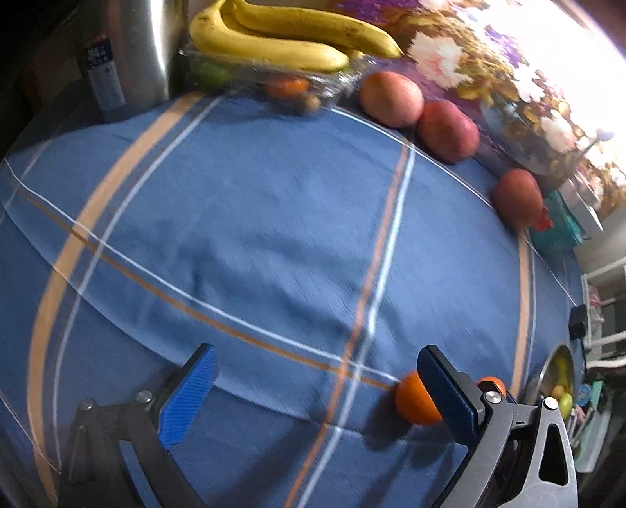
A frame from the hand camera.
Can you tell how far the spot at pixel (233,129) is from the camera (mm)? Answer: 174
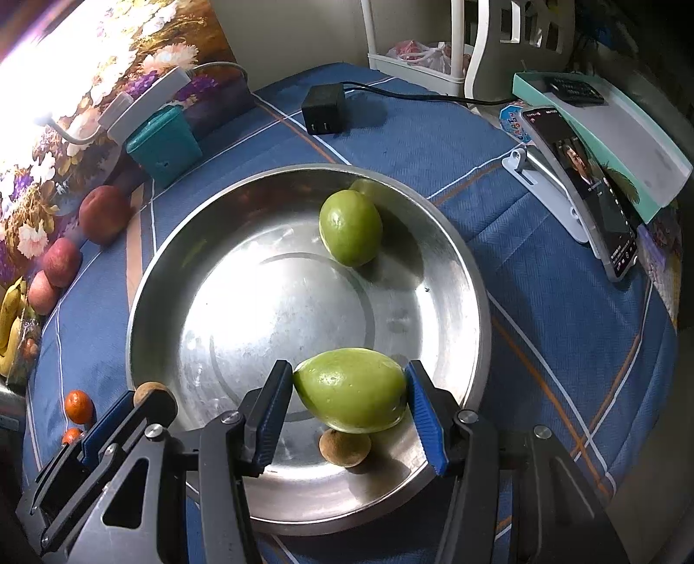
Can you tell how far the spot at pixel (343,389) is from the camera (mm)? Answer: 99
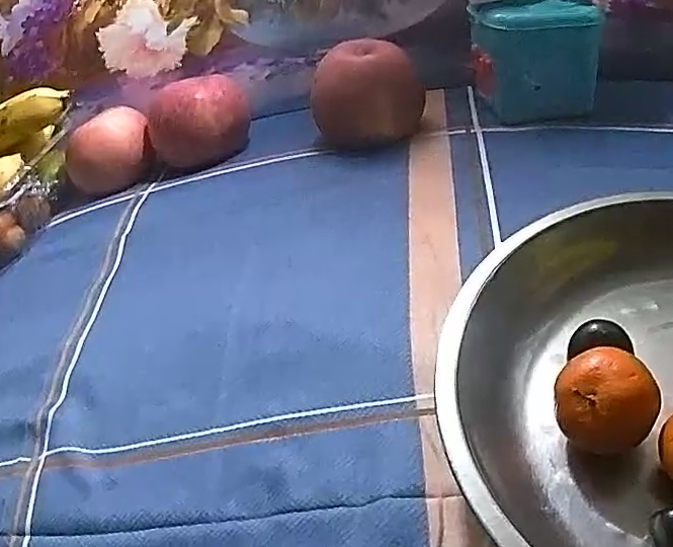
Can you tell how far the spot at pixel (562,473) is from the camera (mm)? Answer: 212
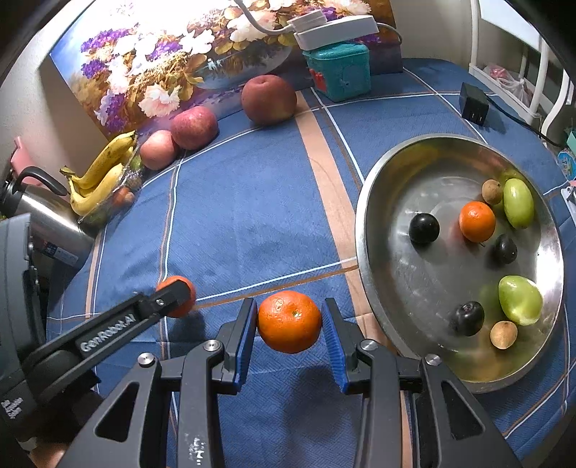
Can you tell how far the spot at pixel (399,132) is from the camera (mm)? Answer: 217
